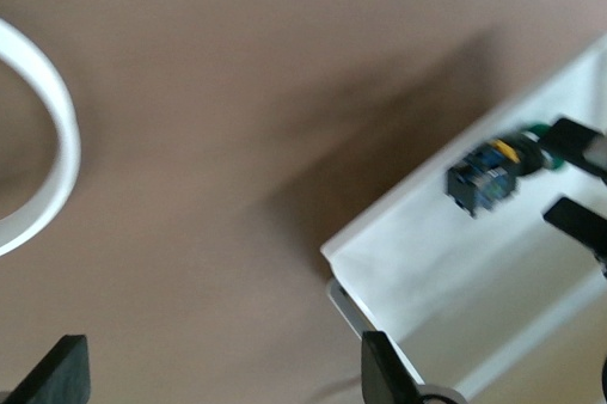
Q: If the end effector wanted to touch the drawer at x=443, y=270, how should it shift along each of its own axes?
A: 18.7 cm right; 5.9 cm down; 26.9 cm forward
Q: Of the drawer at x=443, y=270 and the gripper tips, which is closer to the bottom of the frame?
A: The gripper tips
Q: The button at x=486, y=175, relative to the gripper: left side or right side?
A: Right
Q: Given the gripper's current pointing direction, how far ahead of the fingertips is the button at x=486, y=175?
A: 16.8 cm
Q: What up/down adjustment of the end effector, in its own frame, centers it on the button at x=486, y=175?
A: 4.3 cm up
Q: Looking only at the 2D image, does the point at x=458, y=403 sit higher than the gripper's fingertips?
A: No
